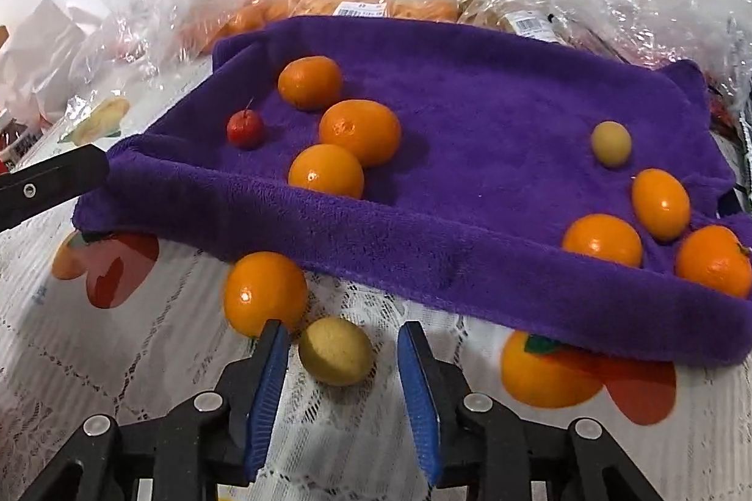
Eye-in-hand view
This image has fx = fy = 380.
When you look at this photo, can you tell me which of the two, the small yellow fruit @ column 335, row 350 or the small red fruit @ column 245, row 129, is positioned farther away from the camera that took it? Farther: the small red fruit
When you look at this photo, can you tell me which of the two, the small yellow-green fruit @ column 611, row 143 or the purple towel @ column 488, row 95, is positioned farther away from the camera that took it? Farther: the purple towel
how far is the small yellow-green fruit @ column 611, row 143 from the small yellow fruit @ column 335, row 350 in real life 7.2 in
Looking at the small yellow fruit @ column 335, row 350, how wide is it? 0.9 in, roughly.
